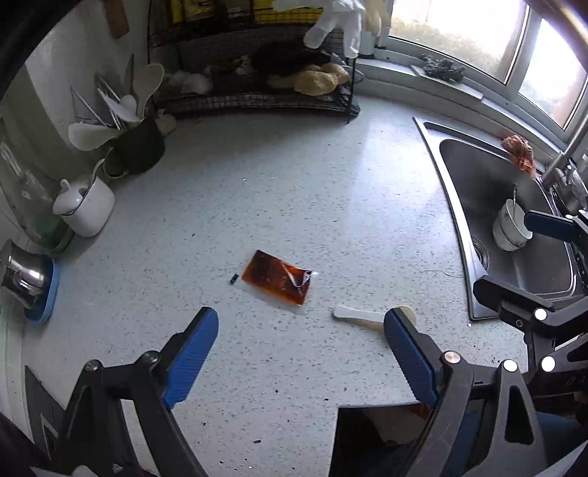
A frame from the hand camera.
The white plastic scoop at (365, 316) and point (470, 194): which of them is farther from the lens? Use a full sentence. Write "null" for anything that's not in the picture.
For the white plastic scoop at (365, 316) versus point (470, 194), the deeper object is point (470, 194).
